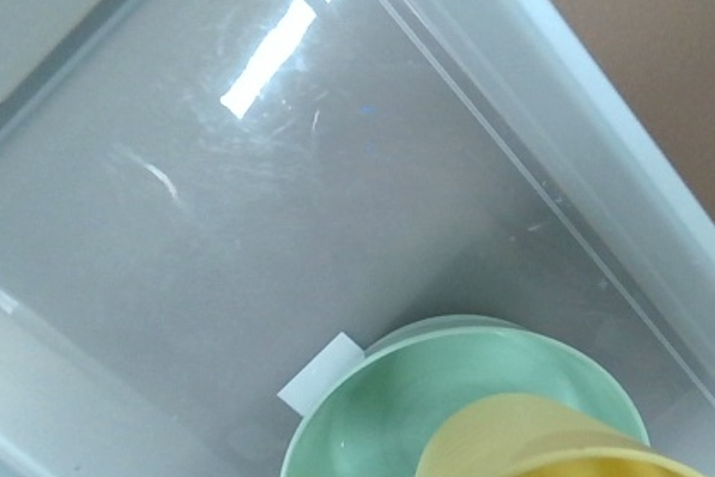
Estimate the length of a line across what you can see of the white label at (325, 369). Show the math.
True size ≈ 3.6 cm
Edge pixels: (289, 406), (353, 342)
Size in pixels = √((353 − 289)² + (406 − 342)²) = 91 px
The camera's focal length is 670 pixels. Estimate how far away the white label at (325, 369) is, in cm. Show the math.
Distance from the camera = focal length × true size ÷ size in pixels = 670 × 3.6 ÷ 91 = 26.5 cm
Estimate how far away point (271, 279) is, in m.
0.24
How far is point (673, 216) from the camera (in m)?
0.24
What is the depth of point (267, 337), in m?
0.24
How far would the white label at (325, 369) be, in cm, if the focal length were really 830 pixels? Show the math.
Distance from the camera = focal length × true size ÷ size in pixels = 830 × 3.6 ÷ 91 = 32.8 cm
